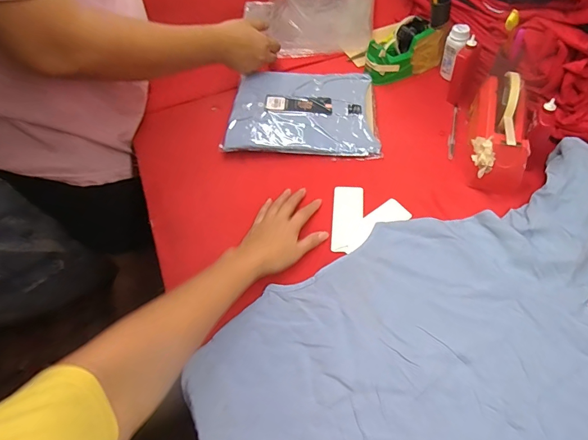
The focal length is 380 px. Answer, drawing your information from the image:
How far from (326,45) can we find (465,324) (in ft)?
2.212

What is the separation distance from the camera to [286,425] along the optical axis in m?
0.431

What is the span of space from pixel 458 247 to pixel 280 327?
0.268 metres

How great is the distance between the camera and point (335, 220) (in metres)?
0.582

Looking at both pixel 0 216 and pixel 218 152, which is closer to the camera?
pixel 218 152

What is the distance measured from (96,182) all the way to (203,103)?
0.235 meters

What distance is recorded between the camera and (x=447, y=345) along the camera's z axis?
0.447 metres

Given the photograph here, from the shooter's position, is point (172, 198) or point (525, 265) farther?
point (172, 198)

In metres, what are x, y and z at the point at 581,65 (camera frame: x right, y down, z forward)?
(0.429, -0.232, 0.517)

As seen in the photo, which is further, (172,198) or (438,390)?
(172,198)

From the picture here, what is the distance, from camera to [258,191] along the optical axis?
65.5 centimetres

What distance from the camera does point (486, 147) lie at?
52.7cm

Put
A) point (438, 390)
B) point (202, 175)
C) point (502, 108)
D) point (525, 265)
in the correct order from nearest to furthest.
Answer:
1. point (438, 390)
2. point (525, 265)
3. point (502, 108)
4. point (202, 175)

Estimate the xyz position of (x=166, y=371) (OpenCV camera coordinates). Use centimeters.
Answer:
(-11.1, 13.5, 36.0)

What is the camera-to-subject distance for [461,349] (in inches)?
17.36

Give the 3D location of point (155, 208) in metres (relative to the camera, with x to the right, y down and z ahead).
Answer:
(-0.211, -0.018, 0.631)

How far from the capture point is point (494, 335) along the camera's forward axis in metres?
0.444

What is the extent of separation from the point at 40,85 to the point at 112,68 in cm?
9.3

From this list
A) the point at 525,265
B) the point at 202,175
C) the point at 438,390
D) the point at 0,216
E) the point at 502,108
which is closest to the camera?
the point at 438,390

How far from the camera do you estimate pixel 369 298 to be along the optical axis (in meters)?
0.500

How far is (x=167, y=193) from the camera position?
0.644 meters

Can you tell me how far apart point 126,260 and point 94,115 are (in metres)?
0.404

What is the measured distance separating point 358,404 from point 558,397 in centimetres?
22.8
